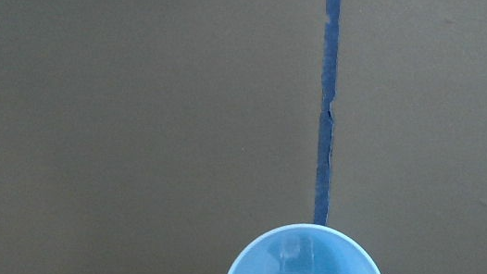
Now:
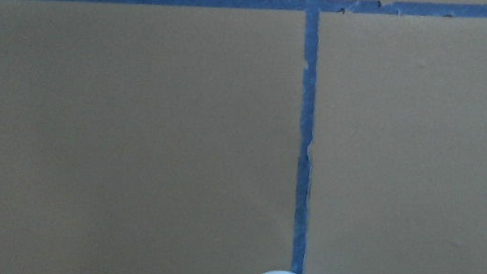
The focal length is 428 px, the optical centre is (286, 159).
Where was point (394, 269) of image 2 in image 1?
[420, 231]
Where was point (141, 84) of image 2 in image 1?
[156, 38]
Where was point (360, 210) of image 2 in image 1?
[385, 169]
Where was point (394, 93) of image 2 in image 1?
[420, 48]
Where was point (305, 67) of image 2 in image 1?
[327, 21]
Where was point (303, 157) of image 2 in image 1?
[325, 114]
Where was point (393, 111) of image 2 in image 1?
[419, 67]
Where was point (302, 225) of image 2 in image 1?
[324, 184]
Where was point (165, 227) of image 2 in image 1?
[181, 186]
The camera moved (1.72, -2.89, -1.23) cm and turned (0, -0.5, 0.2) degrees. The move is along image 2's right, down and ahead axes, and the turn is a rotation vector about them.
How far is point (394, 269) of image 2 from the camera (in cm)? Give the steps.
Same point in image 1: (420, 231)
Lens distortion: small
Without the rotation = (420, 231) rotated by (0, 0.5, -0.2) degrees = (424, 231)
Parallax in y = 231 − 269 = -38 px
Pixels from centre = 231 − 159 = 72 px
Depth = (focal length × move down − pixels from centre × move ahead) / parallax = (428 × (-2.89) − 72 × (-1.23)) / (-38) = (-1236.92 − (-88.56)) / (-38) = -1148.36 / (-38) = 30.2 cm
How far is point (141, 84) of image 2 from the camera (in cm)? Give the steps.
Same point in image 1: (156, 38)
Lens distortion: small
Without the rotation = (156, 38) rotated by (0, 0.5, -0.2) degrees = (160, 39)
Parallax in y = 39 − 84 = -45 px
Pixels from centre = 39 − 159 = -120 px
Depth = (focal length × move down − pixels from centre × move ahead) / parallax = (428 × (-2.89) − (-120) × (-1.23)) / (-45) = (-1236.92 − 147.6) / (-45) = -1384.52 / (-45) = 30.8 cm
